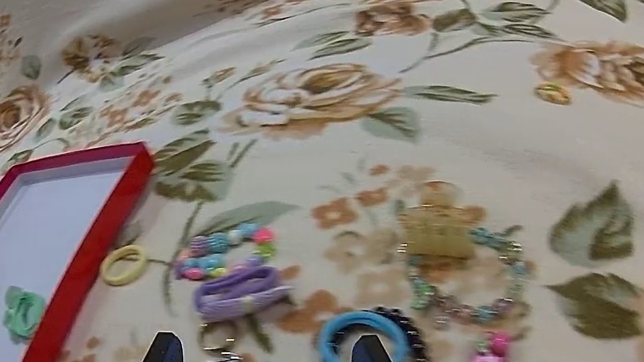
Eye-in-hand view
Query: what depth is the green scrunchie at x=24, y=313 at
In millimeters, please.
Result: About 285 mm from the camera.
Query: length the purple scrunchie at x=245, y=291 please
In millimeters, please.
Result: 49 mm end to end.
Query: Checking: how far is the purple scrunchie at x=245, y=291 from my camera right now? In millimeters, please.
Result: Roughly 223 mm from the viewpoint.
Query: Find the distance between the green scrunchie at x=24, y=313 and the purple scrunchie at x=245, y=291. In millimeters, please.
Result: Roughly 191 mm in a straight line.
